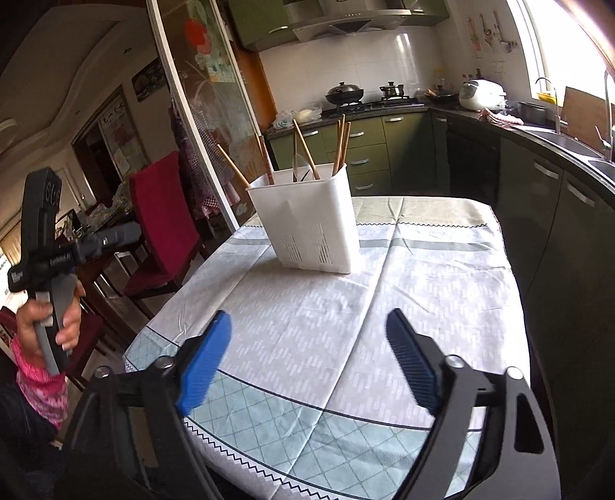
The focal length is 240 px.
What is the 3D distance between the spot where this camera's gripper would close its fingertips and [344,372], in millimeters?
152

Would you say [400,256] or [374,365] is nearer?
[374,365]

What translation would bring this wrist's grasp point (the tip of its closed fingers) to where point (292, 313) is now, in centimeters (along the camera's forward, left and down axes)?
(20.4, 1.9, 4.9)

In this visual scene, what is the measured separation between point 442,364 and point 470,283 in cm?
27.4

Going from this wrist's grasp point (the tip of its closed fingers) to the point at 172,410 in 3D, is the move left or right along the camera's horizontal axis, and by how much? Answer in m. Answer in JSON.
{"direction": "left", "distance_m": 0.041}

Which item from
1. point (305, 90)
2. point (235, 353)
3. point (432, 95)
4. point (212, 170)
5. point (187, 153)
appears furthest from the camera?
point (305, 90)

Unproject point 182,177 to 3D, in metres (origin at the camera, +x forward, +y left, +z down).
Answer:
(1.314, 0.790, -0.489)

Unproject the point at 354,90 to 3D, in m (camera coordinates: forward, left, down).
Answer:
(1.513, -0.383, -1.288)

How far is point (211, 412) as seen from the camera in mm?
231

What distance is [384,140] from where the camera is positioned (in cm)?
157.8

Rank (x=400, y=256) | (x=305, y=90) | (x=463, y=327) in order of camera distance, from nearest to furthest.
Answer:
(x=463, y=327)
(x=400, y=256)
(x=305, y=90)

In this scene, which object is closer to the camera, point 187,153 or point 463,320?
point 463,320

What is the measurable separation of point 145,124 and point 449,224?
324.0 cm

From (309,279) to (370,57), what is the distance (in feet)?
7.41

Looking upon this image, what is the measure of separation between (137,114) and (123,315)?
7.791 feet

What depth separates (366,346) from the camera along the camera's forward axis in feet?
0.84

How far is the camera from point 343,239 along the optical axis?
321 mm

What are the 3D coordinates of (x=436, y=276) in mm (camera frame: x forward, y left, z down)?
(305, -190, 32)

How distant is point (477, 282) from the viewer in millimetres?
269

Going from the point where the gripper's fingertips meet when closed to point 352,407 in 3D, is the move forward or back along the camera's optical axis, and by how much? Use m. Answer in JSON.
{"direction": "forward", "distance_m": 0.074}

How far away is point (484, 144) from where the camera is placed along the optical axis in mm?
816

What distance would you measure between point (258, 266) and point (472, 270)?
1.231 ft

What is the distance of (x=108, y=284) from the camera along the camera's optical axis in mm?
1932

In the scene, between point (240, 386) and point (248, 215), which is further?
point (248, 215)

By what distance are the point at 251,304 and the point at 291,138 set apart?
1.61 metres

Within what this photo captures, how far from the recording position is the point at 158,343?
13.65 inches

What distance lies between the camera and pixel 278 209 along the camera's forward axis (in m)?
0.33
